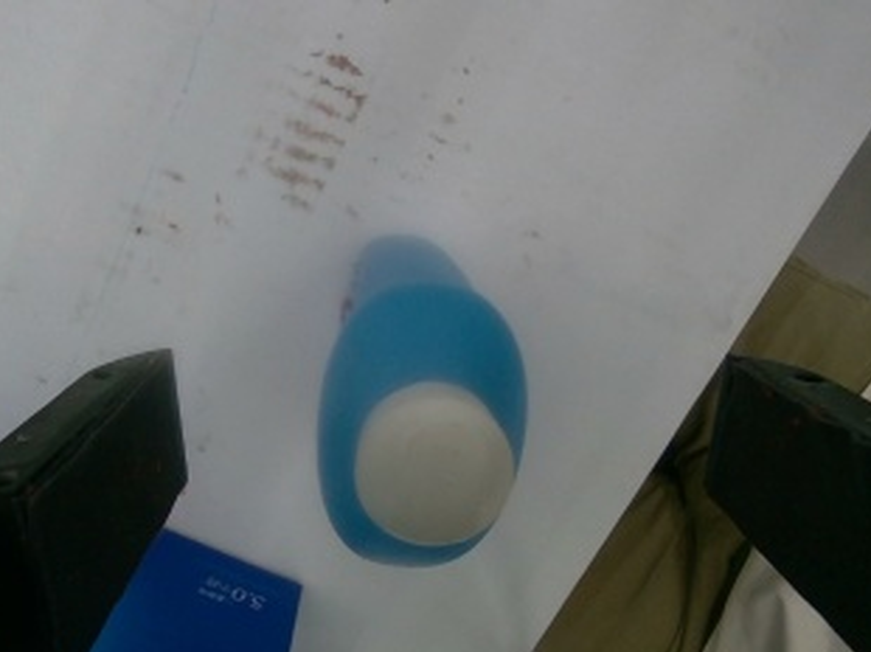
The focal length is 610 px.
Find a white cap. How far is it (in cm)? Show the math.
Position in the image: (434, 476)
Endpoints: (434, 383), (434, 543)
Size in pixels = 543 - 383 = 160 px
True size: about 3.2 cm
Depth = focal length * true size / size in pixels = 610 * 3.2 / 160 = 12.2 cm
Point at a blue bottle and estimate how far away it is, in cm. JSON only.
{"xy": [425, 389], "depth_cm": 12.8}
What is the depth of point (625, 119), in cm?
28.9
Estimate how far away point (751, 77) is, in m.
0.287
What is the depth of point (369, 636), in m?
0.348
